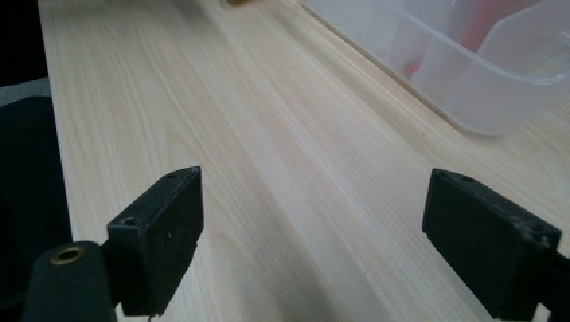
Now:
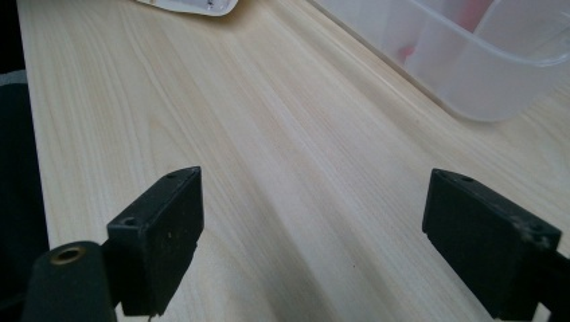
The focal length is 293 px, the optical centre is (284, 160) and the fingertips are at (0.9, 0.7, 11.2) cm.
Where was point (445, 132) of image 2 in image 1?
[450, 144]
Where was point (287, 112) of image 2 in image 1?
[298, 124]
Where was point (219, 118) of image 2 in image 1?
[233, 130]
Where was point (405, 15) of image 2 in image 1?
[410, 35]
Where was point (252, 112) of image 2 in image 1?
[265, 124]
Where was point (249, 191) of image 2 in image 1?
[264, 200]
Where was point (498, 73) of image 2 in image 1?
[500, 90]
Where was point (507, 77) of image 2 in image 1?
[509, 94]
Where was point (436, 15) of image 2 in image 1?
[440, 36]
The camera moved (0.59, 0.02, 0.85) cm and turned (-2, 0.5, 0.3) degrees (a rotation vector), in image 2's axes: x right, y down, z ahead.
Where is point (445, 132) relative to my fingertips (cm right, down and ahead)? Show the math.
Same point in image 1: (450, 144)
Lens distortion: small
Corrected for the turn = (450, 144) rotated by (2, -0.5, -0.3) degrees = (447, 133)
Parallax in x = 447 - 445 = 2 px, too small to triangulate
Depth: about 16.6 cm
Right of the camera = (x - centre x) * depth / focal length = (445 - 284) * 16.6 / 293 = 9.1 cm
Down from the camera = (y - centre y) * depth / focal length = (132 - 160) * 16.6 / 293 = -1.6 cm
Offset = (right, down, depth) - fingertips = (9.1, -1.6, 16.6) - (0.9, 0.7, 11.2) = (8.2, -2.3, 5.4) cm
Would the fingertips close on that exact spot? no
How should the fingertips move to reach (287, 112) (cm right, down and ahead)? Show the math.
Same point in image 1: (298, 124)
Lens distortion: small
Corrected for the turn = (298, 124) rotated by (2, -0.5, -0.3) degrees = (295, 114)
Parallax in x = 295 - 287 = 8 px, too small to triangulate
Depth: about 18.3 cm
Right of the camera = (x - centre x) * depth / focal length = (287 - 284) * 18.3 / 293 = 0.2 cm
Down from the camera = (y - centre y) * depth / focal length = (112 - 160) * 18.3 / 293 = -3.0 cm
Offset = (right, down, depth) - fingertips = (0.2, -3.0, 18.3) - (0.9, 0.7, 11.2) = (-0.7, -3.7, 7.1) cm
Would the fingertips close on that exact spot? no
